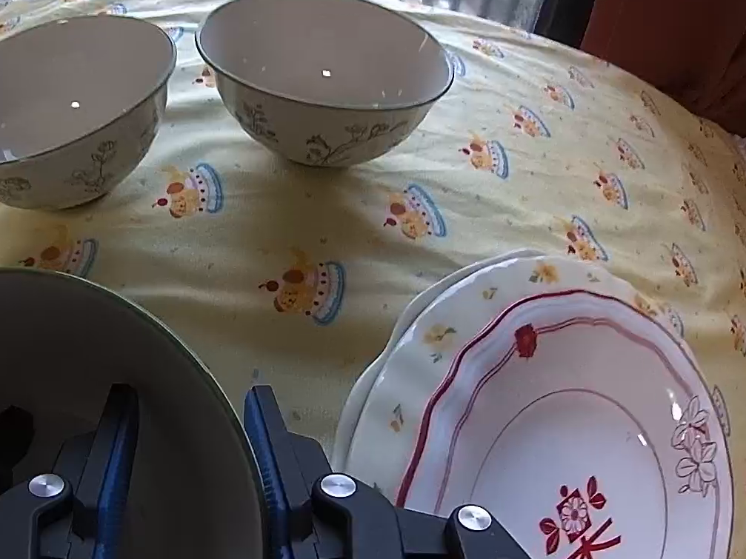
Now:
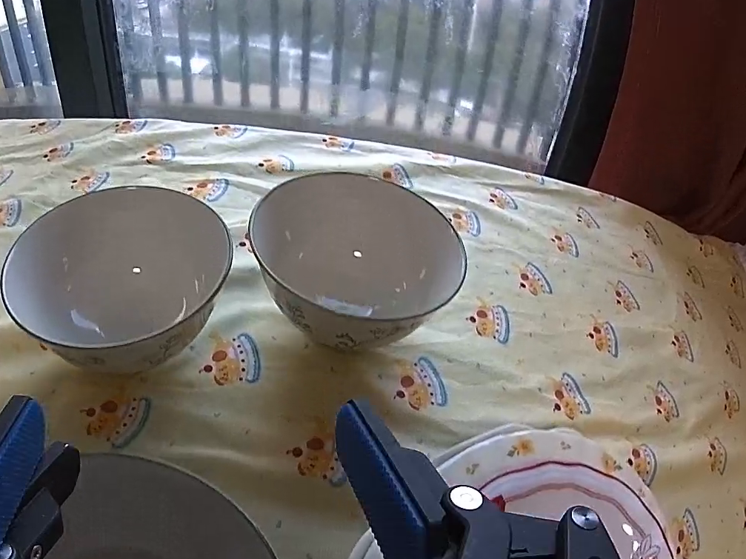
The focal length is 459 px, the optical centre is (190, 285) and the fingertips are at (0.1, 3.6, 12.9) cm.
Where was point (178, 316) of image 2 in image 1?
[111, 118]
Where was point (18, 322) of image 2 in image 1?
out of view
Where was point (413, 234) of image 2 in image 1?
[387, 41]
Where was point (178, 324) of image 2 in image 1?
[110, 124]
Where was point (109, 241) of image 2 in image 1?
[43, 75]
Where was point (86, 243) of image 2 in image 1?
[18, 81]
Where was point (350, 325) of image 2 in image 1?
[321, 122]
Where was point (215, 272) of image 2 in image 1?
[154, 76]
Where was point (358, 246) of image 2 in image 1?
[327, 62]
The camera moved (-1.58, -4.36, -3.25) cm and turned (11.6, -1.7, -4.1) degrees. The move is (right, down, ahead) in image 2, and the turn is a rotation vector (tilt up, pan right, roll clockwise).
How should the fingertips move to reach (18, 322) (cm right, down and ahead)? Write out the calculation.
Same point in image 1: out of view, so can't triangulate
Depth: about 20.2 cm
Right of the camera: about -8.0 cm
Down from the camera: about 1.7 cm
Offset = (right, down, depth) - fingertips = (-8.0, 1.7, 20.2) - (0.1, 3.6, 12.9) = (-8.1, -1.9, 7.3) cm
Between the fingers? no
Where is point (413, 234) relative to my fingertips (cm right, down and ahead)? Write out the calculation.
Same point in image 1: (387, 41)
Lens distortion: too large to triangulate
Depth: about 25.1 cm
Right of the camera: about 13.4 cm
Down from the camera: about -3.1 cm
Offset = (right, down, depth) - fingertips = (13.4, -3.1, 25.1) - (0.1, 3.6, 12.9) = (13.3, -6.7, 12.2) cm
Between the fingers? no
